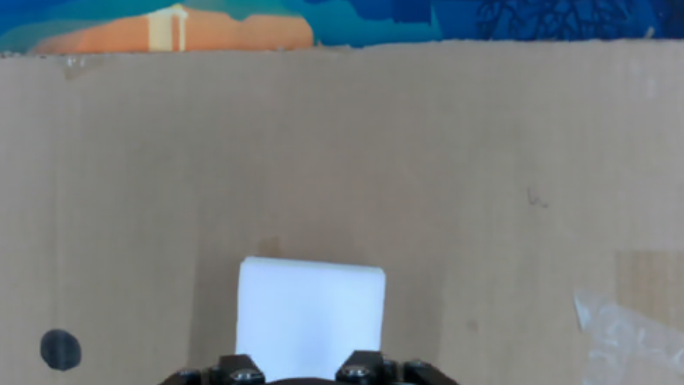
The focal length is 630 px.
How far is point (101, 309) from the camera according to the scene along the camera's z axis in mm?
330

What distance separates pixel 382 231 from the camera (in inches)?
13.15

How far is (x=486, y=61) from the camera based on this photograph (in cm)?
33.7

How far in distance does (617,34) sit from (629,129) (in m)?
0.05

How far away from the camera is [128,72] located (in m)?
0.34

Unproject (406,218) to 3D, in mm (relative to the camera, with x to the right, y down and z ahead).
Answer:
(34, 14, 335)

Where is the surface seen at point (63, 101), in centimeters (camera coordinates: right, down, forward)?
(-14.9, -4.9, 33.4)

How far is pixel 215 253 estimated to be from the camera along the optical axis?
33.3cm

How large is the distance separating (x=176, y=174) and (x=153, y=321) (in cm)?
7.8

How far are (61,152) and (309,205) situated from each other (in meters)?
0.14

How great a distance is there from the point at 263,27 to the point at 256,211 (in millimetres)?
98

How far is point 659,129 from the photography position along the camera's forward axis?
13.26 inches

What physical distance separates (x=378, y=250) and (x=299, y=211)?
0.152 ft

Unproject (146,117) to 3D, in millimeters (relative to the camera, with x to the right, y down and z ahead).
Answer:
(-104, -40, 334)

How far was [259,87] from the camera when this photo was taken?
33.6 centimetres

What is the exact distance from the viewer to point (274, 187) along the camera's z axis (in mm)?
334

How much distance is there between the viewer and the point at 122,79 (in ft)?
1.10

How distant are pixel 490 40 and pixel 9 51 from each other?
0.26 meters
